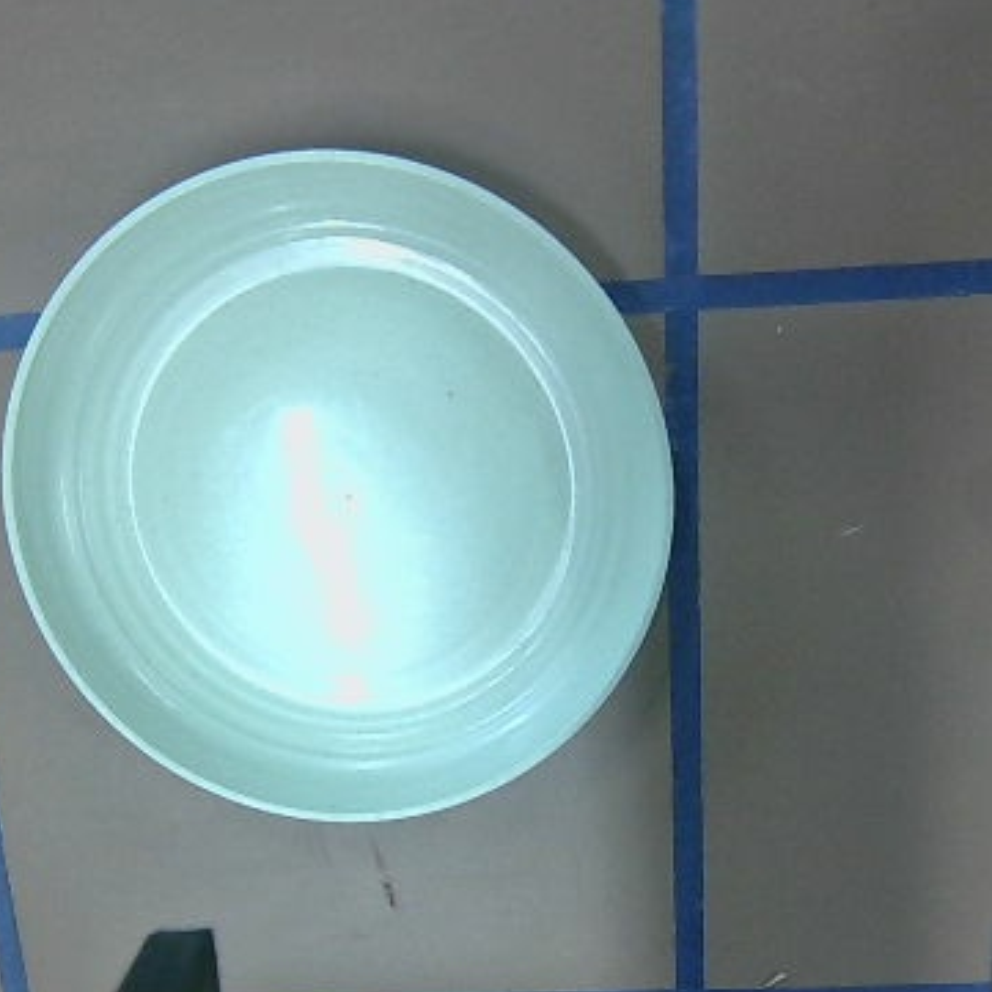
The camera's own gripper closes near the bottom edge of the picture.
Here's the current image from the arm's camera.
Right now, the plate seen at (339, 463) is 25.4 centimeters from the gripper tips.
